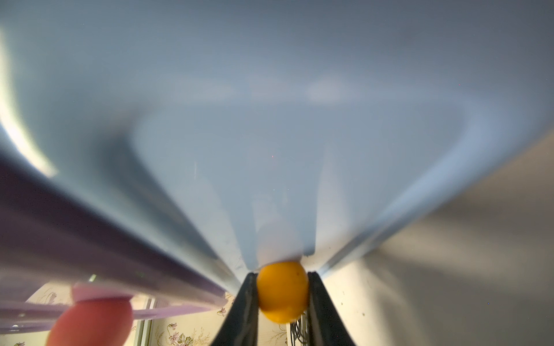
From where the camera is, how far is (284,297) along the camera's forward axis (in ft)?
0.269

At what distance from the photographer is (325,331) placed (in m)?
0.061

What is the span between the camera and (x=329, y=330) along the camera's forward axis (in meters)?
0.061

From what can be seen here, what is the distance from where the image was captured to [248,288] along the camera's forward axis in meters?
0.082

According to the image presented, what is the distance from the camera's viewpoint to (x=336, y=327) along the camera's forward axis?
62 mm

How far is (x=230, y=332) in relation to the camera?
0.198ft
